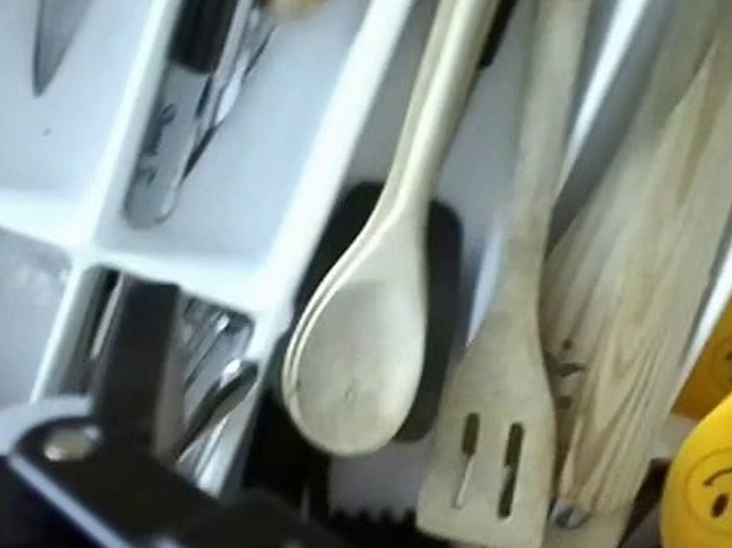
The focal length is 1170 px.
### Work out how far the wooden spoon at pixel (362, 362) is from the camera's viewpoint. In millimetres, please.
521 millimeters

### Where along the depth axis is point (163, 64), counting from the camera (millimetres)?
520 millimeters

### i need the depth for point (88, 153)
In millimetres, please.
555 millimeters

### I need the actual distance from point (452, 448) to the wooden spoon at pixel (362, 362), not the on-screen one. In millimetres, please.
71 millimeters

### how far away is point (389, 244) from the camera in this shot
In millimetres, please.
505 millimeters

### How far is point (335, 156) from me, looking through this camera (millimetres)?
520 millimeters

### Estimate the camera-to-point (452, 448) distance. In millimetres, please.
559 millimeters

